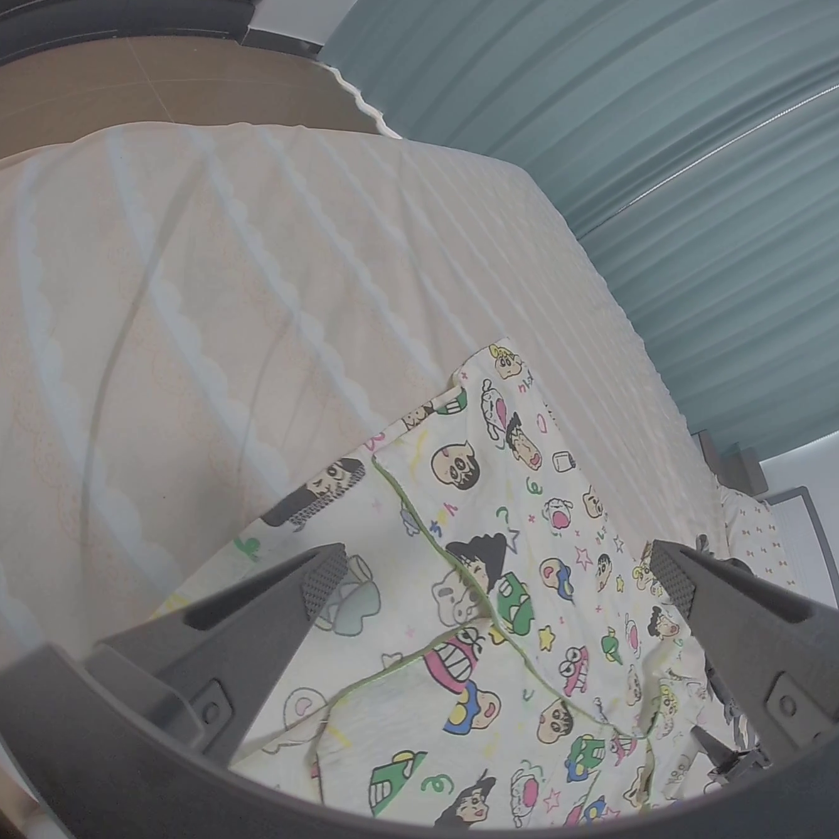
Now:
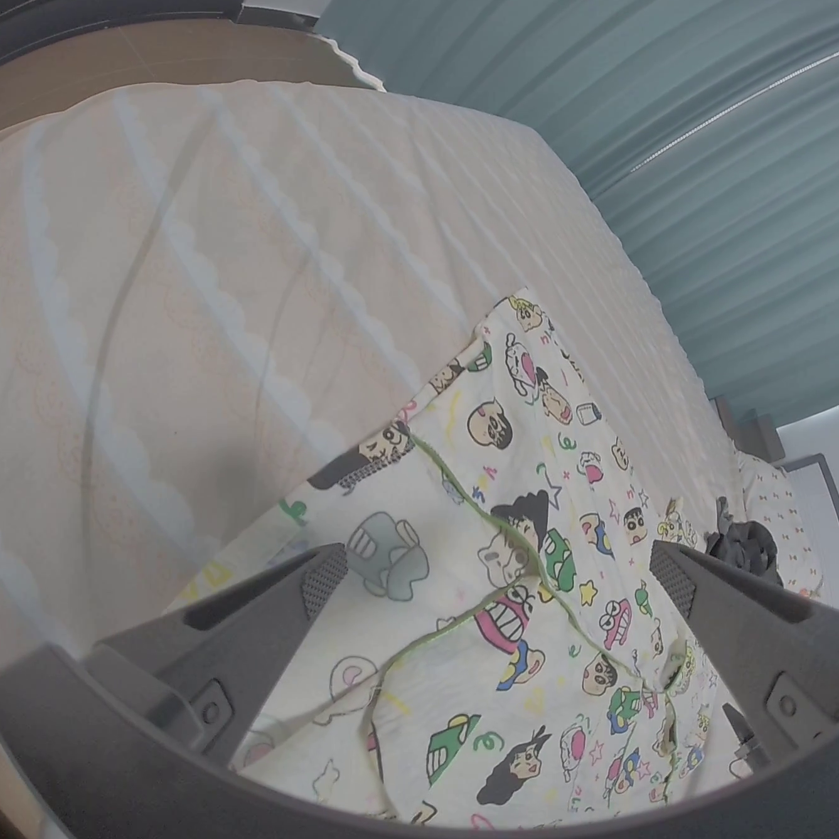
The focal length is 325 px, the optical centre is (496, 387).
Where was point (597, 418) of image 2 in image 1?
[571, 467]
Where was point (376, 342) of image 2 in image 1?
[352, 405]
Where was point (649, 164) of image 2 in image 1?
[635, 205]
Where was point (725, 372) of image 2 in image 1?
[708, 407]
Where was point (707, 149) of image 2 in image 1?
[692, 191]
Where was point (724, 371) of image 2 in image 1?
[707, 407]
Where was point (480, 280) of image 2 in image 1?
[459, 334]
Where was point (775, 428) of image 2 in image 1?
[758, 462]
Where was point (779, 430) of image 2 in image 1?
[763, 463]
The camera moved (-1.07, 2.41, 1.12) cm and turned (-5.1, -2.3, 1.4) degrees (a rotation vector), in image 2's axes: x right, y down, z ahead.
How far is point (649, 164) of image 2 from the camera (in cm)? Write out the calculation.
In image 1: (635, 205)
Lens distortion: too large to triangulate
Depth by eye ≈ 105.8 cm
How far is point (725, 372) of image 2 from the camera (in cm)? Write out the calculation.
In image 1: (708, 407)
Lens distortion: too large to triangulate
Depth by eye ≈ 149.1 cm
